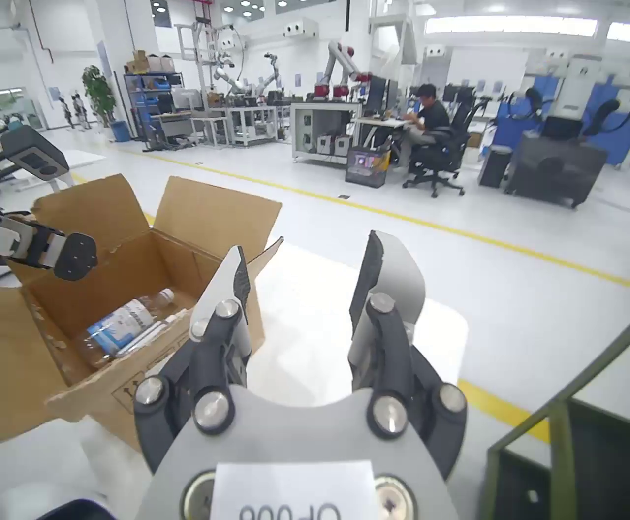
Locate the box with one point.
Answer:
(97, 238)

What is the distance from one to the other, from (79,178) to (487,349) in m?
4.80

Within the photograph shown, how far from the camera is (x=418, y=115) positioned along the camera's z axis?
3076 mm

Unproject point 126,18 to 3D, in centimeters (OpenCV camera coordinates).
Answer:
(-344.0, -460.6, 414.2)

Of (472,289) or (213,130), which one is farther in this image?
(213,130)

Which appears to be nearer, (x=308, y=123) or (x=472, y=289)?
(x=472, y=289)

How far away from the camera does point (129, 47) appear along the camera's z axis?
437.2cm

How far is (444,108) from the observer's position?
114.60 inches

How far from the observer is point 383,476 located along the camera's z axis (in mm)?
47

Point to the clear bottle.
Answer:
(123, 326)

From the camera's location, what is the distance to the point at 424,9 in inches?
180.21

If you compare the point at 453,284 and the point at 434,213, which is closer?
the point at 453,284

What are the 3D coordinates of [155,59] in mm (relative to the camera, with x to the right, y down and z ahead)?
(-3051, -4026, 4613)

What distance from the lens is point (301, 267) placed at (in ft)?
2.09

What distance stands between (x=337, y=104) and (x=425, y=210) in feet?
6.35

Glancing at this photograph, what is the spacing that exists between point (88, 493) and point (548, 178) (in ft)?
13.01

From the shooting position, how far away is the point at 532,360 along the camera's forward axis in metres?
1.03

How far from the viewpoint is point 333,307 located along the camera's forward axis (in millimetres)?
518

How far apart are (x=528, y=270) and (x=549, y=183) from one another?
70.18 inches
